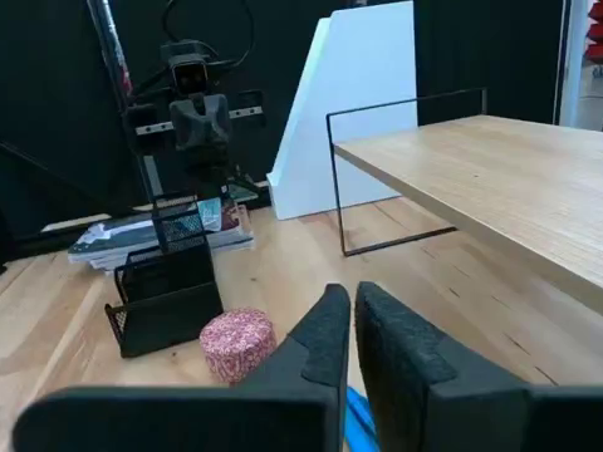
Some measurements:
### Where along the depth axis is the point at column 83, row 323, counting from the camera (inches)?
18.2 in.

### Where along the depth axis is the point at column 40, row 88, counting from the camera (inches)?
51.2 in.

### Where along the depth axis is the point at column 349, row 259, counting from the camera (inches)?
20.1 in.

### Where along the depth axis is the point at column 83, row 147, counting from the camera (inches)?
54.7 in.

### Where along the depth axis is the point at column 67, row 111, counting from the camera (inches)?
52.7 in.

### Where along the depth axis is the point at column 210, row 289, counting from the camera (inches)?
19.1 in.

